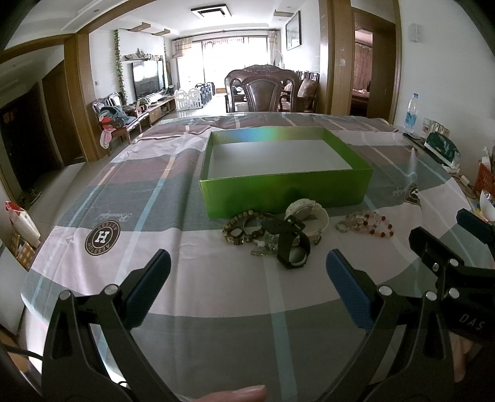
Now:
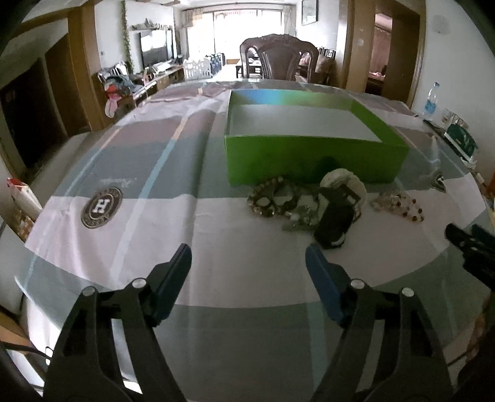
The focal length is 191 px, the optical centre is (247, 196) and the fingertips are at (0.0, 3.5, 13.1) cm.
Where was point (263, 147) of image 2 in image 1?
[235, 185]
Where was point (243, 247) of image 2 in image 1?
[218, 270]
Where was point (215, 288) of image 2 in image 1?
[196, 302]
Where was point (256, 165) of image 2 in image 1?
[231, 201]
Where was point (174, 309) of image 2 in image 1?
[162, 318]
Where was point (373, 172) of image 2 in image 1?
[341, 196]
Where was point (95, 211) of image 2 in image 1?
[97, 241]
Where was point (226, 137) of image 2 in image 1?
[202, 181]
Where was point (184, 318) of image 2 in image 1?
[171, 326]
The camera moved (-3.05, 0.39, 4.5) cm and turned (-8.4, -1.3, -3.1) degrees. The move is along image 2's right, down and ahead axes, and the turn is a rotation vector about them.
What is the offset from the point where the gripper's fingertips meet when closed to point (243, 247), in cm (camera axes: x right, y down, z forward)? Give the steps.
In image 1: (218, 270)
Lens distortion: too large to triangulate
Depth: about 19.2 cm
Right of the camera: about -0.5 cm
Down from the camera: about 5.3 cm
Offset = (right, down, depth) - fingertips = (-0.5, 5.3, 19.2) - (0.0, 3.5, 13.1) = (-0.5, 1.8, 6.1) cm
If I closed now, would that point be between the fingertips? no
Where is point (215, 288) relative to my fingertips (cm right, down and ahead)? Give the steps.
In image 1: (196, 302)
Lens distortion: too large to triangulate
Depth: about 16.2 cm
Right of the camera: about -3.0 cm
Down from the camera: about 8.6 cm
Offset = (right, down, depth) - fingertips = (-3.0, 8.6, 16.2) - (0.0, 3.5, 13.1) = (-3.0, 5.1, 3.1) cm
If I closed now, would that point be between the fingertips? no
